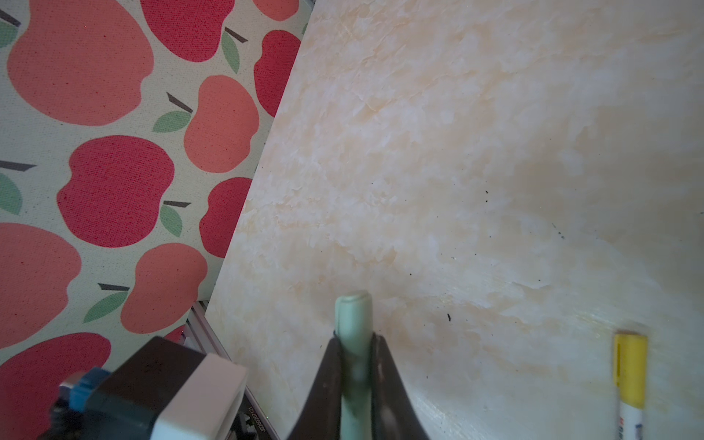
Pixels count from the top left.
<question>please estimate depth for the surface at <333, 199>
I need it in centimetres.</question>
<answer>It's 37.2 cm away.</answer>
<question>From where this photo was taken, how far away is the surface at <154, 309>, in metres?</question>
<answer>Approximately 0.509 m.</answer>
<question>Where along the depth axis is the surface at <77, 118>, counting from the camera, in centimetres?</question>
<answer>Roughly 37.1 cm.</answer>
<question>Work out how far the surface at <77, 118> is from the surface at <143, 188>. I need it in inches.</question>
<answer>I get 4.9 in.</answer>
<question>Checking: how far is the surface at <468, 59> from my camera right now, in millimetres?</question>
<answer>I'd estimate 291 mm.</answer>
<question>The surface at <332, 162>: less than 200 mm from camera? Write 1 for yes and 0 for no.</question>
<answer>0</answer>
